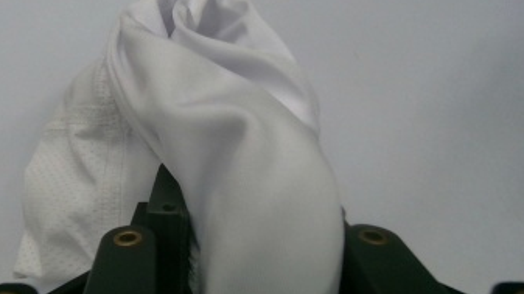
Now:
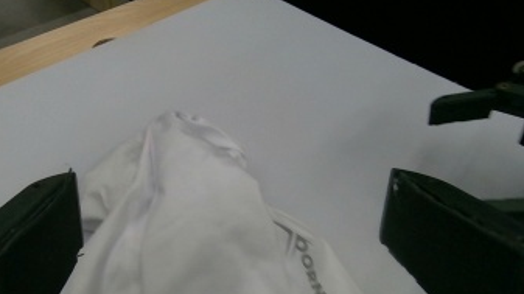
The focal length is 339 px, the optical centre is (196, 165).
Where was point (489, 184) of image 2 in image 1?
out of view
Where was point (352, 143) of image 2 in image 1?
[477, 97]
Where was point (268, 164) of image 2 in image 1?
[337, 137]
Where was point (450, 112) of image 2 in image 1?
moved
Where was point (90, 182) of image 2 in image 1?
[12, 195]
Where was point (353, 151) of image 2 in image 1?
[482, 111]
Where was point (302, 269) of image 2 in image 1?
out of view
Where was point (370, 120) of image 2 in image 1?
[506, 54]
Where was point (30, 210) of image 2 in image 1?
on the gripper
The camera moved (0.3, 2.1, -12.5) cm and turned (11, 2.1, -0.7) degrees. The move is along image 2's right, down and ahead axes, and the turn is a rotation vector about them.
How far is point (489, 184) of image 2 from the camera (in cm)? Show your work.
Match in image 1: out of view, so can't triangulate
Depth ~ 30.3 cm
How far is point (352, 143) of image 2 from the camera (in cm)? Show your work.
Match in image 1: (477, 97)
Lens distortion: small
With the camera's turn undone = (477, 97) rotated by (-11, -2.1, 0.7) degrees = (452, 167)
Disparity in x = 452 - 352 = 100 px
Pixels from centre = 452 - 196 = 256 px
Depth = (focal length * move right - pixels from centre * move ahead) / disparity = (339 * 0.3 - 256 * (-12.5)) / 100 = (101.7 - (-3200)) / 100 = 3301.7 / 100 = 33.0 cm
